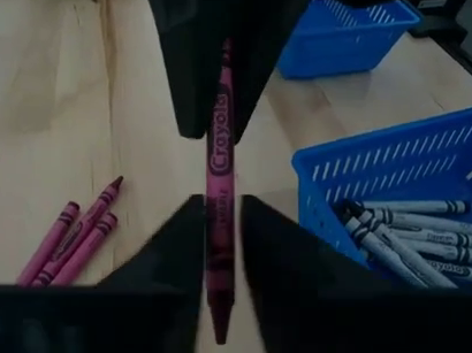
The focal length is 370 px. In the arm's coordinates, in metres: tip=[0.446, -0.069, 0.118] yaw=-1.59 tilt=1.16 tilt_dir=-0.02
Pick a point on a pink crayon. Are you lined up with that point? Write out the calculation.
Pink crayon: pixel (220, 158)
Where the gripper would land if lowered straight down: (225, 214)
Error right in the image ≈ -0.001 m
Error up in the image ≈ 0.009 m
Image right, in the arm's axes = (cos(yaw), sin(yaw)) = (cos(-1.59), sin(-1.59)) = (-0.019, -1.000)
Image up, in the arm's axes = (-sin(yaw), cos(yaw)) = (1.000, -0.019)
Move = error right * image right + error up * image up = -0.001 * (-0.019, -1.000) + 0.009 * (1.000, -0.019) = (0.009, 0.001) m
New position = tip + move = (0.446, -0.069) + (0.009, 0.001) = (0.455, -0.068) m
Length of the move = sqrt(0.009^2 + 0.001^2) = 0.009 m
Lined up (within 0.02 m)? 0.009 < 0.02, so yes
